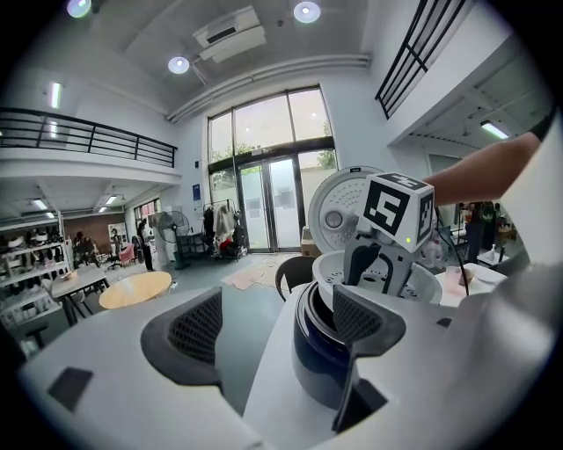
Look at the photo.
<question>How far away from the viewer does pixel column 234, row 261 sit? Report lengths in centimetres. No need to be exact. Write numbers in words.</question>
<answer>Five hundred fifty-two centimetres.</answer>
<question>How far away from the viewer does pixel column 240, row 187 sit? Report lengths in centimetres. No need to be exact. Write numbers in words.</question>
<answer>Six hundred seven centimetres.</answer>
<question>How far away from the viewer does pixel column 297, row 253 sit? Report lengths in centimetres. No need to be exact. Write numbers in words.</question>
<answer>Five hundred forty-seven centimetres.</answer>
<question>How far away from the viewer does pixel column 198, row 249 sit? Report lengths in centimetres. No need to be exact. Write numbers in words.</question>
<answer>Six hundred fifty centimetres.</answer>
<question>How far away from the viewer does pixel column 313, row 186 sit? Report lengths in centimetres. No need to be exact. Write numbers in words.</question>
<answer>Five hundred twenty-eight centimetres.</answer>
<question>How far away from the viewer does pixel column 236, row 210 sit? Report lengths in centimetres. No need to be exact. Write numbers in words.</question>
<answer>Six hundred seventeen centimetres.</answer>
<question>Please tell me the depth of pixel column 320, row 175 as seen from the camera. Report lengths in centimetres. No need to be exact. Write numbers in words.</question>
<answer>Five hundred sixteen centimetres.</answer>
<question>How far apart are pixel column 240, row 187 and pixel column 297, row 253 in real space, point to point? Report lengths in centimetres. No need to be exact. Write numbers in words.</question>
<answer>Three hundred ninety-eight centimetres.</answer>
